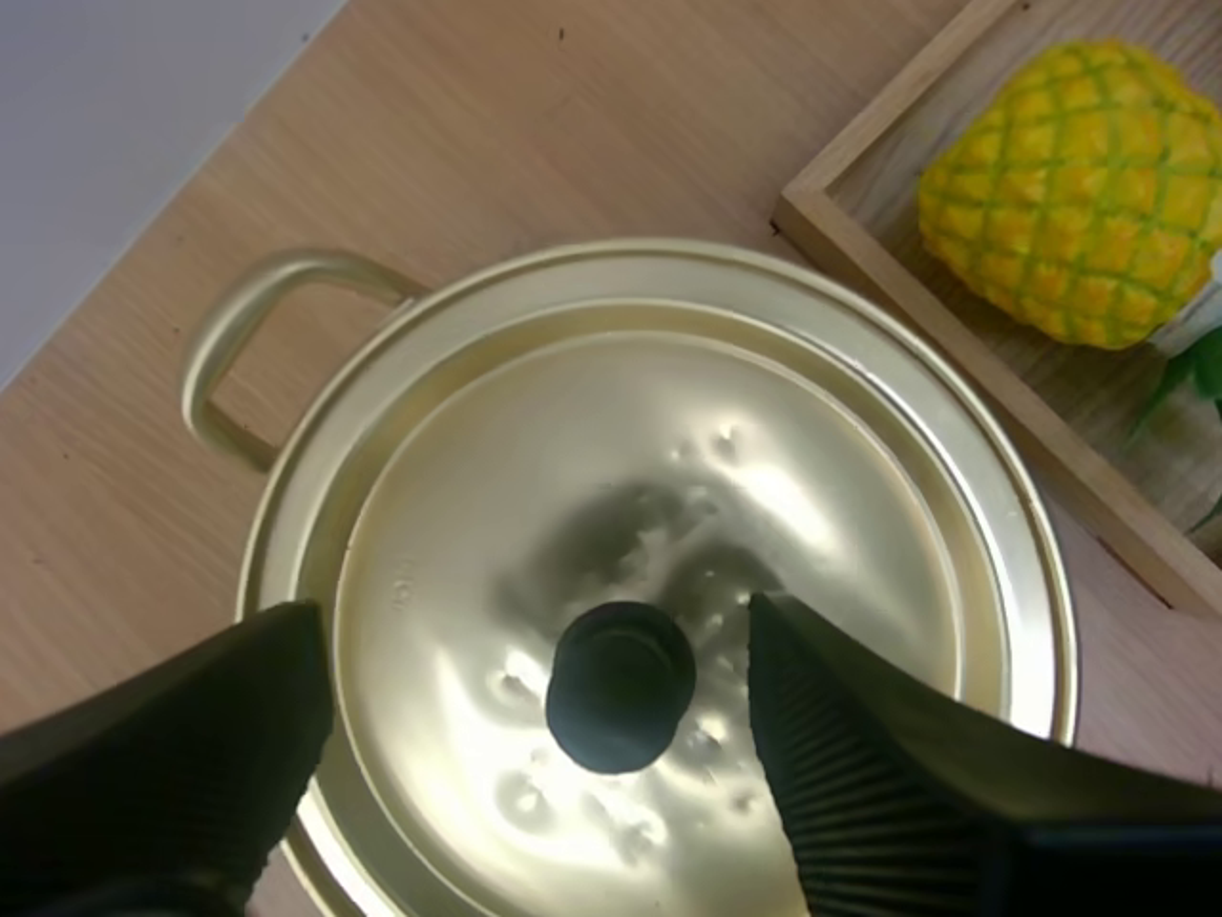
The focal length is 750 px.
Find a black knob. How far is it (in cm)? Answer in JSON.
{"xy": [621, 688], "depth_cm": 12.4}
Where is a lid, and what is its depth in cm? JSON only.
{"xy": [676, 428], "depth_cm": 15.3}
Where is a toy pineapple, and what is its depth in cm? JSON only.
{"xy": [1072, 209], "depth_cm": 15.3}
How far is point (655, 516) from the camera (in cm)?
15.1
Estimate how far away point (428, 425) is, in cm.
15.8
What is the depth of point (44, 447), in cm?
24.6
